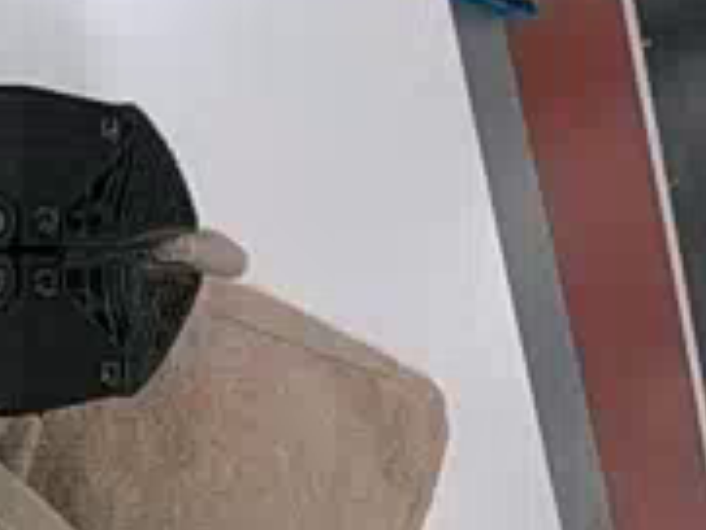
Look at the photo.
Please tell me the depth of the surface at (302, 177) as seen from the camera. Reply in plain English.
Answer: Measured from the camera, the surface at (302, 177) is 391 millimetres away.
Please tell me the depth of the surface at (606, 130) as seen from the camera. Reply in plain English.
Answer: Measured from the camera, the surface at (606, 130) is 2577 millimetres away.
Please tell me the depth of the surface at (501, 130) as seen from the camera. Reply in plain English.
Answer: Measured from the camera, the surface at (501, 130) is 2083 millimetres away.
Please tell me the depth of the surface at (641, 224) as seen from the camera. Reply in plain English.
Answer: Measured from the camera, the surface at (641, 224) is 2743 millimetres away.
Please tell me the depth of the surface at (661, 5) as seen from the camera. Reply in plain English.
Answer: Measured from the camera, the surface at (661, 5) is 3052 millimetres away.
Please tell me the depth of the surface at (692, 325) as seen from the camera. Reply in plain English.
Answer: Measured from the camera, the surface at (692, 325) is 3051 millimetres away.
